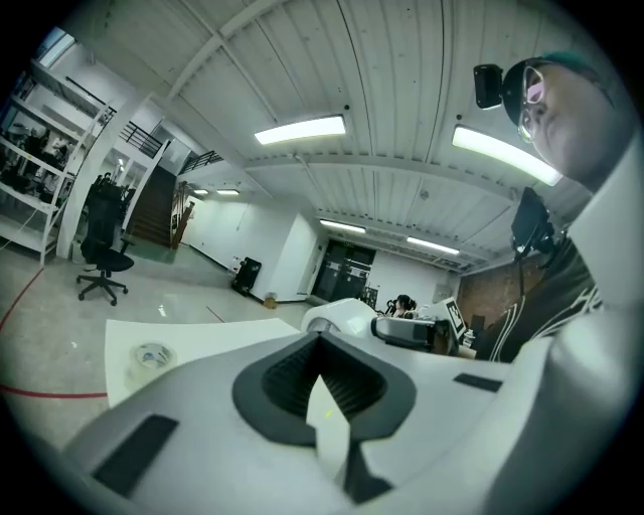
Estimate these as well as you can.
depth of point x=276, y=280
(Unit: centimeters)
312.0 centimeters
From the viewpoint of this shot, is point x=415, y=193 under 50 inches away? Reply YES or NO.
NO
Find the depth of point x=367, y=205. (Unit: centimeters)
281.6 centimeters
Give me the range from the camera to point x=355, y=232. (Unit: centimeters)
382.0 centimeters
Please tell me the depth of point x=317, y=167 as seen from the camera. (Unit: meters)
2.241 meters
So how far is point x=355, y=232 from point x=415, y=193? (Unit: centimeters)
194.3 centimeters
